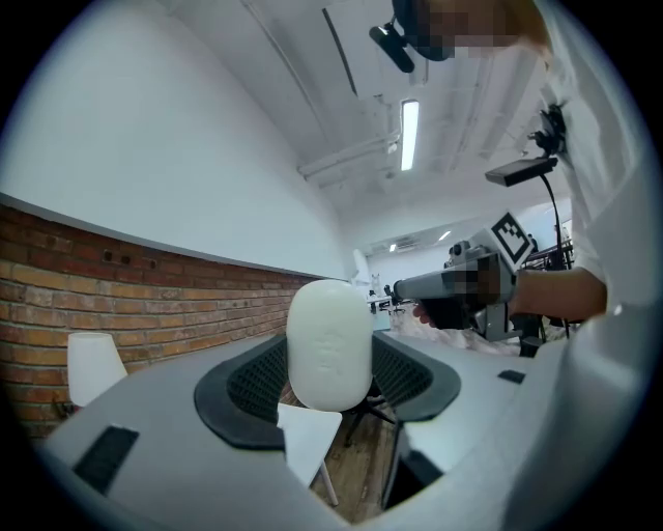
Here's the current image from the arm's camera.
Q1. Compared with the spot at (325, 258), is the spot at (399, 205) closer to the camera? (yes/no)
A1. No.

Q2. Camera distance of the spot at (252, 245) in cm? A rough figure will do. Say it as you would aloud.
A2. Eighty-six centimetres.

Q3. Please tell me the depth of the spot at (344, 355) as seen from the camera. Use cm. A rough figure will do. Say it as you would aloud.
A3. Nine centimetres.

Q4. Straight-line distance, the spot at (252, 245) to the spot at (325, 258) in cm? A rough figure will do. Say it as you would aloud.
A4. One hundred twenty-five centimetres.

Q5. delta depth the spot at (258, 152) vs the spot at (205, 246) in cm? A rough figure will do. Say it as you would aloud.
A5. Forty-eight centimetres.

